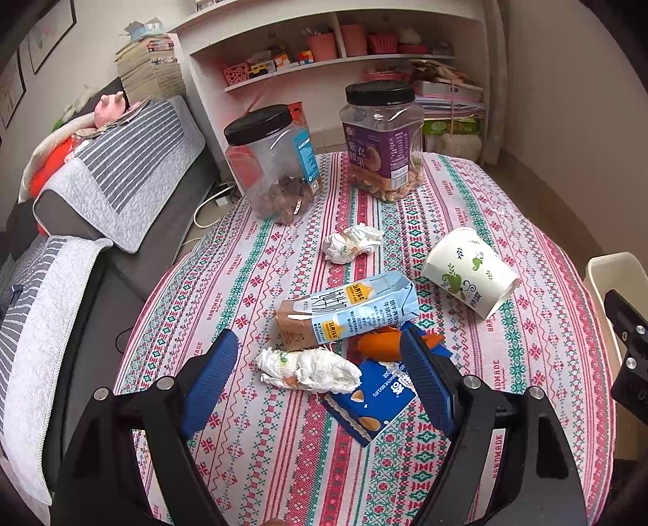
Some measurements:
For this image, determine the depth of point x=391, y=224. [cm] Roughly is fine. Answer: about 32 cm
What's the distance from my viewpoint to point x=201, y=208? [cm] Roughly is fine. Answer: about 98 cm
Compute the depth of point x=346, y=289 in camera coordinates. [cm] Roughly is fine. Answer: about 23 cm
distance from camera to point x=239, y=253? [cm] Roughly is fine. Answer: about 36 cm
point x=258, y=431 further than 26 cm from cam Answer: no
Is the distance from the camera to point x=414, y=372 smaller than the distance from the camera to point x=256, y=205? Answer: yes
